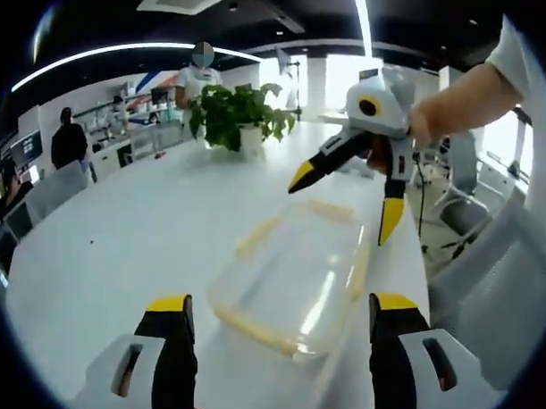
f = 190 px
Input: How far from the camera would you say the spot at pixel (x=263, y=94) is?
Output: About 589 mm
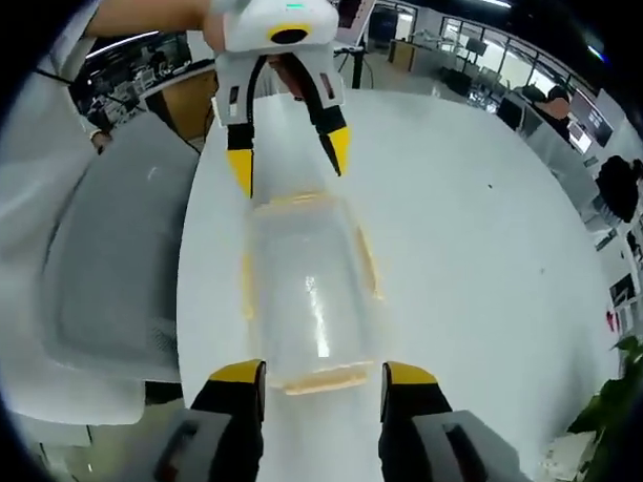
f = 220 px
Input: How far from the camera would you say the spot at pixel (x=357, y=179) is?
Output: About 354 mm
